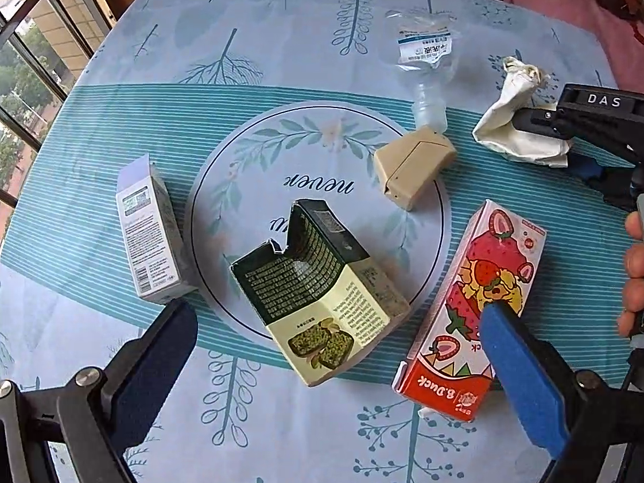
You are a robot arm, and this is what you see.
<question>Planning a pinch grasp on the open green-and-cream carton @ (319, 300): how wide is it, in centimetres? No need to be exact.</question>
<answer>approx. 7 centimetres</answer>
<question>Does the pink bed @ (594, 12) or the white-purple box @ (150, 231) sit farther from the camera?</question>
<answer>the pink bed</answer>
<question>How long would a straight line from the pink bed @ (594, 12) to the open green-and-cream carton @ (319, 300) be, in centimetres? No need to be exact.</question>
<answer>approx. 88 centimetres</answer>
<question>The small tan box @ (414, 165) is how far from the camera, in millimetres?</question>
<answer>approx. 246 millimetres</answer>
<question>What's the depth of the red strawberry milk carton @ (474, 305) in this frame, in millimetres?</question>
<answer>approx. 193 millimetres</answer>
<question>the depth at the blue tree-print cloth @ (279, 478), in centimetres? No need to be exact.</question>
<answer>approx. 19 centimetres</answer>
